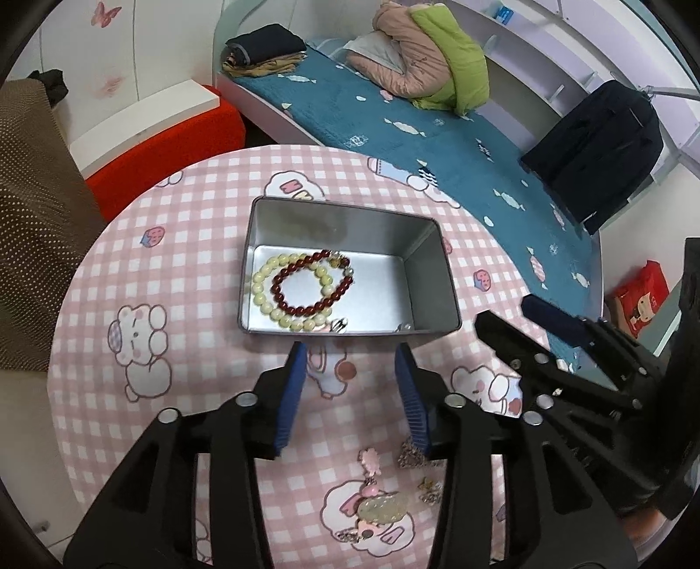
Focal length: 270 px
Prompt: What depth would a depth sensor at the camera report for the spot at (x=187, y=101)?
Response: 28.0 in, roughly.

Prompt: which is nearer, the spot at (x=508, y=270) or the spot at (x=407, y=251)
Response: The closer one is the spot at (x=407, y=251).

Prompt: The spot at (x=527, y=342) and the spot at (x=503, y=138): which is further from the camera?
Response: Farther: the spot at (x=503, y=138)

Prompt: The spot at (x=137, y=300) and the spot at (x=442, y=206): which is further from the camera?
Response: The spot at (x=442, y=206) is the more distant one.

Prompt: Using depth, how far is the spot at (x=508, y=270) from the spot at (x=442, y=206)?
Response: 4.8 in

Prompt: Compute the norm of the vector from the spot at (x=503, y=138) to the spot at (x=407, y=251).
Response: They're about 60.1 in apart.

